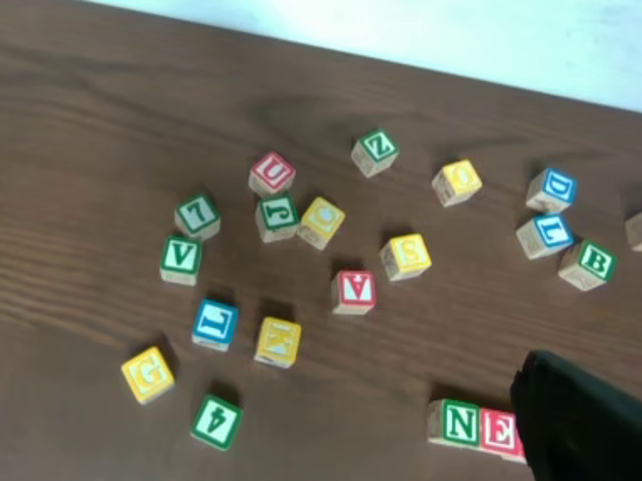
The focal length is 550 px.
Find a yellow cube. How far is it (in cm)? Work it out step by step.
Location: (148, 374)
Edges: (136, 355), (160, 394)
Size in pixels = sqrt((160 - 136)^2 + (394 - 355)^2) = 46 px
Actual size: about 3.4 cm
Distance from the camera = focal length * actual size / size in pixels = 550 * 3.4 / 46 = 40.7 cm
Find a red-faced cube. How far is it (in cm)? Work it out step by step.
Location: (353, 281)
Edges: (333, 292), (375, 292)
Size in pixels = 375 - 333 = 42 px
Actual size: about 3.5 cm
Distance from the camera = focal length * actual size / size in pixels = 550 * 3.5 / 42 = 45.8 cm
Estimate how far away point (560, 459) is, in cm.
8.3
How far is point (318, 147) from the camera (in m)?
0.547
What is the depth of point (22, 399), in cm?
42.2
